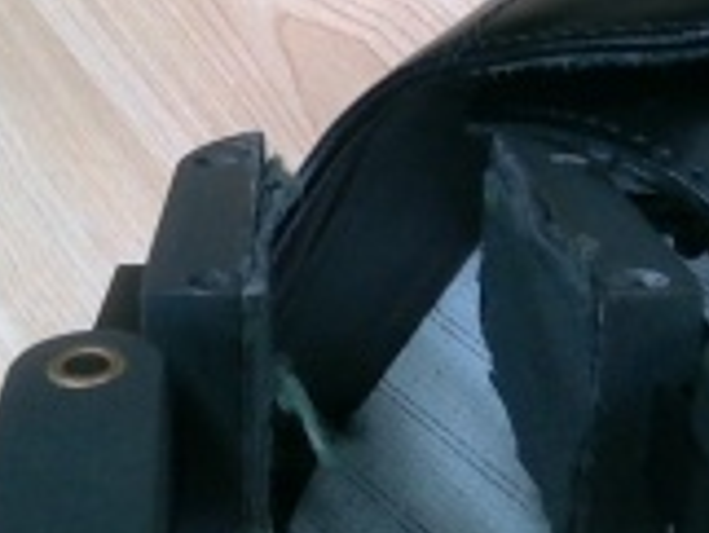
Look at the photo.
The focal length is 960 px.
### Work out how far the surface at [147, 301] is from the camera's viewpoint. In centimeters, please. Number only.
7.5

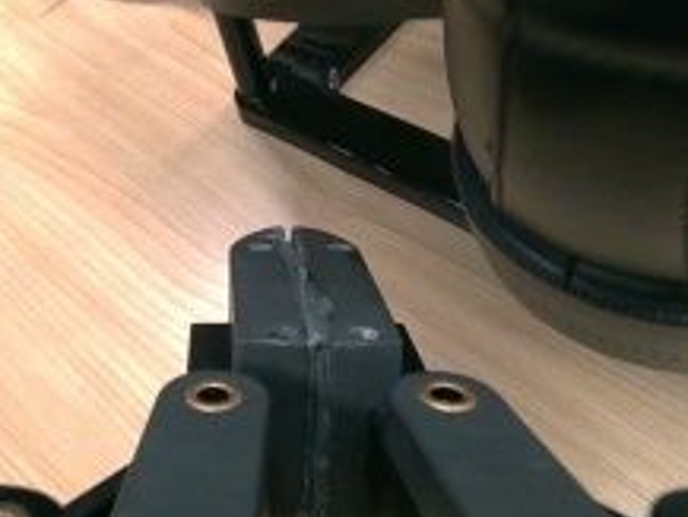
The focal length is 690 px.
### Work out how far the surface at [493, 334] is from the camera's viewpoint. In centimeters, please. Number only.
25.7

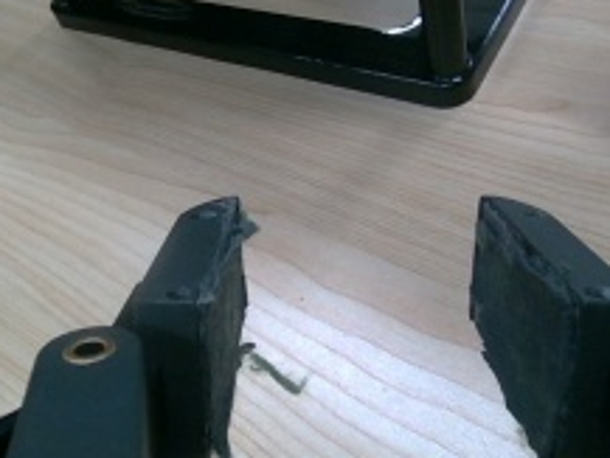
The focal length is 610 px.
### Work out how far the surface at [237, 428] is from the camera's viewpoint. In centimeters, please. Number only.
20.2

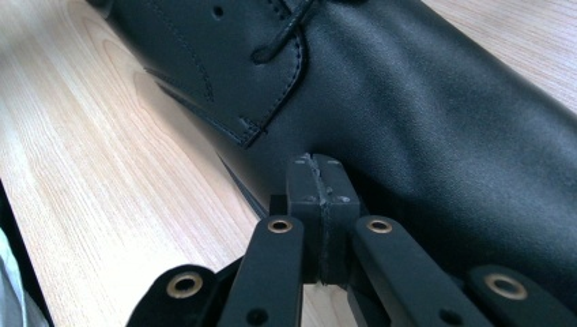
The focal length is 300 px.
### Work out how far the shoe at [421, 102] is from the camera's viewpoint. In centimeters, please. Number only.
8.6

